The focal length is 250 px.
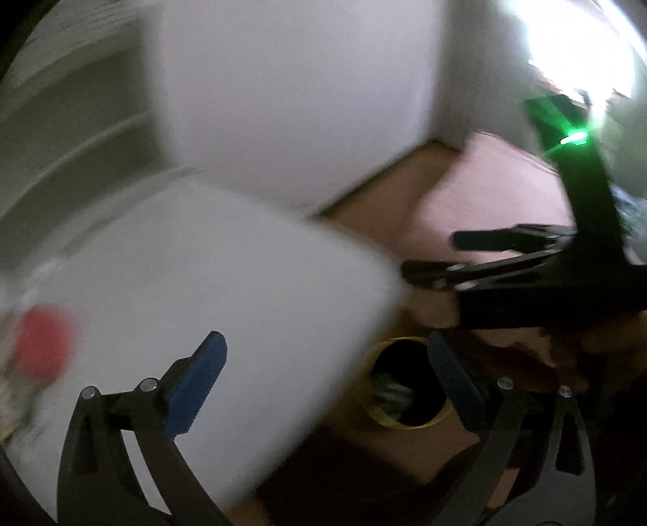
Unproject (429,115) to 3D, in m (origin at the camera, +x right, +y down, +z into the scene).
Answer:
(0.944, -1.328, 1.803)

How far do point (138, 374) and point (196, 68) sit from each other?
25.58 inches

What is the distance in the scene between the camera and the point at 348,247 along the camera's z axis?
24.0 cm

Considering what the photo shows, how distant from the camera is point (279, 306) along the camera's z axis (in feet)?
0.631

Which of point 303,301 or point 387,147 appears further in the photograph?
point 387,147

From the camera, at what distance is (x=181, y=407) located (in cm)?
6.1

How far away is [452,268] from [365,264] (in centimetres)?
11.3

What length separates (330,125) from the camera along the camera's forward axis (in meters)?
0.940

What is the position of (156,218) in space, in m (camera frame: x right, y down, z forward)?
(-0.223, -0.059, 0.271)

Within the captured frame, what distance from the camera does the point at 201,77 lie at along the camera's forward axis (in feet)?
1.430

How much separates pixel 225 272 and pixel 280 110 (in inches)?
28.37

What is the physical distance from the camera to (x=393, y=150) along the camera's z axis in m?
1.540

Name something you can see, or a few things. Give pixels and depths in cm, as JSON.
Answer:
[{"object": "black bin", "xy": [408, 389], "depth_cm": 62.4}, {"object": "blurred white table", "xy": [194, 283], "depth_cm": 20.4}]

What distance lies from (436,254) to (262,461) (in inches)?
23.24

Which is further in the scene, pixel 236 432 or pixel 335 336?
pixel 335 336

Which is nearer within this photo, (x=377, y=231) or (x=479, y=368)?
(x=479, y=368)

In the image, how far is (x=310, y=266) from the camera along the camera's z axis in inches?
8.77

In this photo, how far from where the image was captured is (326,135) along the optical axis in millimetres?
956
